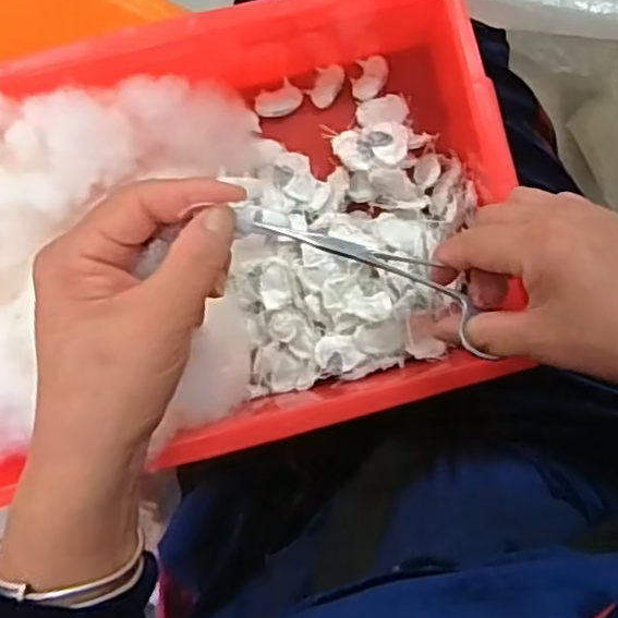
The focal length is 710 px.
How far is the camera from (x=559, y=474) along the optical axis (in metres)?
0.414

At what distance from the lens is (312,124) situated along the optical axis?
0.499 m

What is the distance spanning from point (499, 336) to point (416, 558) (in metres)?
0.134

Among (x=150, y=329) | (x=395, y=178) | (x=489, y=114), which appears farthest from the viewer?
(x=395, y=178)

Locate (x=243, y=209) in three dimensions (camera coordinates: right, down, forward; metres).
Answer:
(-0.027, -0.045, 0.327)

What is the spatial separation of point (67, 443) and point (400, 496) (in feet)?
0.639

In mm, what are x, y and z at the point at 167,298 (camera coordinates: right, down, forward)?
(-55, -5, 306)

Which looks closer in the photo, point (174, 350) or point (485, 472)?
point (174, 350)

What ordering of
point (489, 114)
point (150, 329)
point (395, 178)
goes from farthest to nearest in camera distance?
point (395, 178) → point (489, 114) → point (150, 329)

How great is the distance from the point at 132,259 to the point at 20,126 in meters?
0.144

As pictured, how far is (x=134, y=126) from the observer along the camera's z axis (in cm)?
44.7

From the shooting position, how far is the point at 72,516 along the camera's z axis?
325 mm

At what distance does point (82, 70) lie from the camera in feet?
1.414

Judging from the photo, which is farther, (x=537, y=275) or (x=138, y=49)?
(x=138, y=49)

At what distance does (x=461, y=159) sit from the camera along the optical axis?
47.3 centimetres

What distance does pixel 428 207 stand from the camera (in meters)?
0.470

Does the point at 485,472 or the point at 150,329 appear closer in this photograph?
the point at 150,329

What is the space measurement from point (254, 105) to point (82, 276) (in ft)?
0.776

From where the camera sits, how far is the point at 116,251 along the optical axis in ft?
1.041

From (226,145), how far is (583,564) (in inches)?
13.09

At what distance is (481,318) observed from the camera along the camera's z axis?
34.0 centimetres

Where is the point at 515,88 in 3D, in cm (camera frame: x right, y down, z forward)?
(16.0, -17.1, 52.1)

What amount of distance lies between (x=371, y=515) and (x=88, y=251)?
8.53 inches
